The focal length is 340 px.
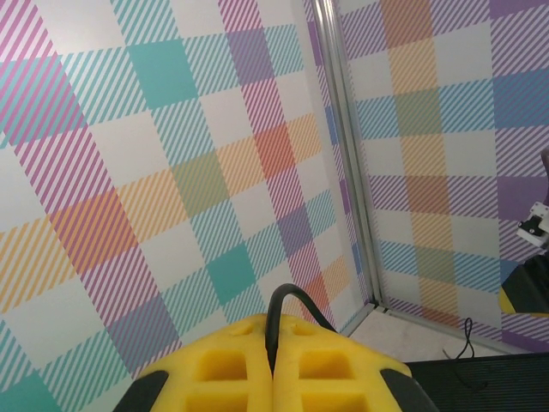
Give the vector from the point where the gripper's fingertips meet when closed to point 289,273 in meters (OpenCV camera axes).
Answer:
(0.041, 0.105, 0.619)

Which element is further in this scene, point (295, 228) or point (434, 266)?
point (434, 266)

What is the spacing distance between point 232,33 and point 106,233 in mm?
382

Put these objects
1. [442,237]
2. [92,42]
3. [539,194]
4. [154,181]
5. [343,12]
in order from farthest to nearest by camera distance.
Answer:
1. [442,237]
2. [343,12]
3. [539,194]
4. [154,181]
5. [92,42]

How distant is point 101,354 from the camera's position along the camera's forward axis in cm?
46.8

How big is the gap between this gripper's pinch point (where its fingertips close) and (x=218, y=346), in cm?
2.4

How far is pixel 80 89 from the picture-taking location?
425 mm

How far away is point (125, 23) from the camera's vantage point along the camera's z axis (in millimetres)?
453

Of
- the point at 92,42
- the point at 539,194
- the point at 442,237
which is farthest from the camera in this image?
the point at 442,237

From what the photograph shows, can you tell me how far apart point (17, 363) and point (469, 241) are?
78.8 centimetres

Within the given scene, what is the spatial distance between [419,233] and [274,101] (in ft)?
1.459

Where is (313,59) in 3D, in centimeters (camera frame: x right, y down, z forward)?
(9.3, -31.1, 70.9)

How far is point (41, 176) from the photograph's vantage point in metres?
0.405

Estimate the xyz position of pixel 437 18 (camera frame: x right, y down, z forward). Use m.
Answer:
(0.289, -0.325, 0.575)

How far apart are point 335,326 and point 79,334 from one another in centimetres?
58.8

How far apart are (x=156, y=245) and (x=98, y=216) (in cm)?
9.5

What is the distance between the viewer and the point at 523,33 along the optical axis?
50.6 cm

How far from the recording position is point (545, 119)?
0.529 meters

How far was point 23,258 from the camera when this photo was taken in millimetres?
399

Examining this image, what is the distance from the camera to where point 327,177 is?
30.40 inches

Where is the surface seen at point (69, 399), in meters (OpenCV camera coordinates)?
(-0.266, 0.257, 0.445)

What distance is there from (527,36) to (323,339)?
639 mm

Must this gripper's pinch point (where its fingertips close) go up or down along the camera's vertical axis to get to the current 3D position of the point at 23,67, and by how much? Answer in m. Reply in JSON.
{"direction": "up", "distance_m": 0.196}

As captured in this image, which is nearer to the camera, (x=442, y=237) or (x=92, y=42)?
(x=92, y=42)

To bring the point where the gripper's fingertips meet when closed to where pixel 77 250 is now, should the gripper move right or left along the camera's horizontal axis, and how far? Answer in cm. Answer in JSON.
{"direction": "left", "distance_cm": 25.2}

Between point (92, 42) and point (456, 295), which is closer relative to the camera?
point (92, 42)

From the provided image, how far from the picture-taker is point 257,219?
64.2 centimetres
